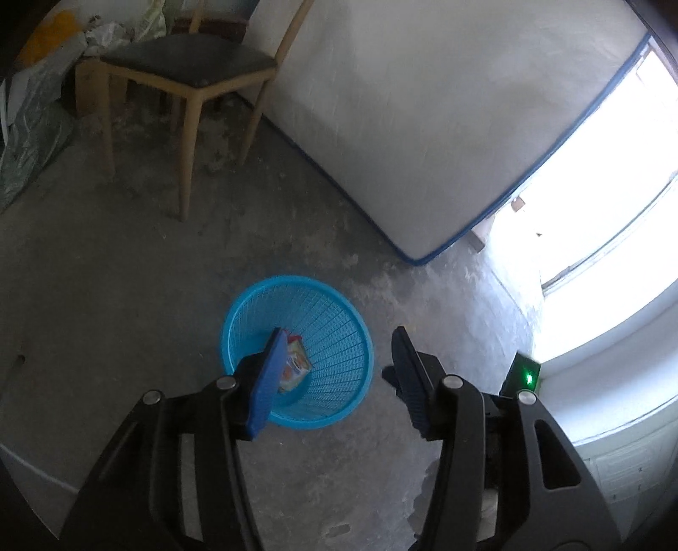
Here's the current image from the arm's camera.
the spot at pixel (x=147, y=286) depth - 0.485 m
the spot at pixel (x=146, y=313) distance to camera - 0.456 m
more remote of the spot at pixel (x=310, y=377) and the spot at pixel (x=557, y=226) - the spot at pixel (x=557, y=226)
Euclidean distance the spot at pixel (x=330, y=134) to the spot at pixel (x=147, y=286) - 0.774 m
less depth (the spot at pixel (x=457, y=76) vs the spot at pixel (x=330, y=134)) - the spot at pixel (x=457, y=76)
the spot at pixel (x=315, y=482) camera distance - 0.435 m
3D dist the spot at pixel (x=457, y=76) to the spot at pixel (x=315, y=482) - 1.112 m
